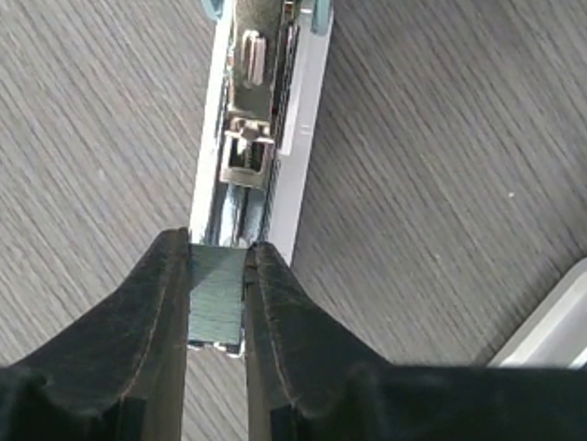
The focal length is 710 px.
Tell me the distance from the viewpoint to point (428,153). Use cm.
roughly 19.5 centimeters

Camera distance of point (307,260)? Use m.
roughly 0.206 meters

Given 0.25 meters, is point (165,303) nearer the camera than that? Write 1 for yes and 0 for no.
1

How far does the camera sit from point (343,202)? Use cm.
roughly 20.0 centimeters

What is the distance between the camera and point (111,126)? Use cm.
roughly 20.0 centimeters

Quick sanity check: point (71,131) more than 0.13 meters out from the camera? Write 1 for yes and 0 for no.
1

